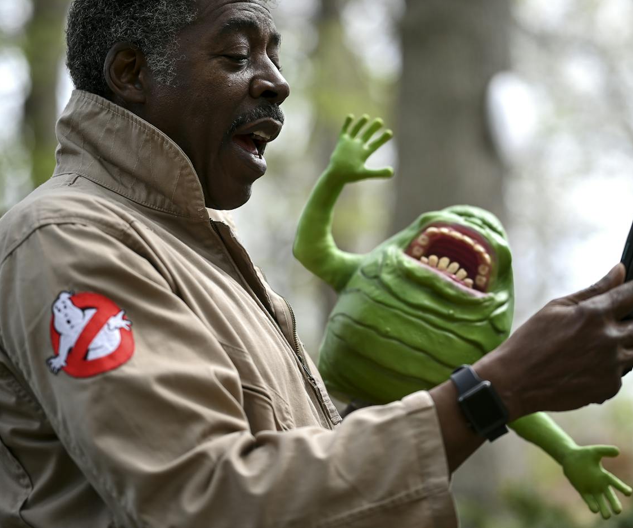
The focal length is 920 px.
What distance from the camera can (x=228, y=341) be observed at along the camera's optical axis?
6.00ft

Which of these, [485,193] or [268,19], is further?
[485,193]

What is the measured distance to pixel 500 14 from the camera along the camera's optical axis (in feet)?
23.7

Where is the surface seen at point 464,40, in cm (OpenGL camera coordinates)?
(114, 173, -709)

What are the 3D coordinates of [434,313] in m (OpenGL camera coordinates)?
(0.33, -0.14, -2.60)

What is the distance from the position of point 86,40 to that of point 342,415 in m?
1.36

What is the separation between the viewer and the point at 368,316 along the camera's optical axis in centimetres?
265

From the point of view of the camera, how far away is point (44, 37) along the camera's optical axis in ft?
27.8

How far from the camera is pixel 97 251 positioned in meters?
1.67

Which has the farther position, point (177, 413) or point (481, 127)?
point (481, 127)

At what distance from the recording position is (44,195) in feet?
5.96

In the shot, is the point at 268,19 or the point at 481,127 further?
the point at 481,127

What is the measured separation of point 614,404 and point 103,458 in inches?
801

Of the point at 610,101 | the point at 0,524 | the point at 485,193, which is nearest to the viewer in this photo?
the point at 0,524

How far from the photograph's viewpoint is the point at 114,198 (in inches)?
77.3

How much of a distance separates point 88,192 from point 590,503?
4.88 ft

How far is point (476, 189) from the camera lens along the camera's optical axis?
22.8 feet

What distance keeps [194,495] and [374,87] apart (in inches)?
437

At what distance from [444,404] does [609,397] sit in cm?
33

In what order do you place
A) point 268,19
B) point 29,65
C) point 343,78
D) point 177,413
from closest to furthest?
point 177,413 → point 268,19 → point 29,65 → point 343,78

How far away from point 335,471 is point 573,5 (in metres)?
19.4

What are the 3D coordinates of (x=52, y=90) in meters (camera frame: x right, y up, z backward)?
(-2.65, 1.75, -9.28)

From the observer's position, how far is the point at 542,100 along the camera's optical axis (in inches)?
777
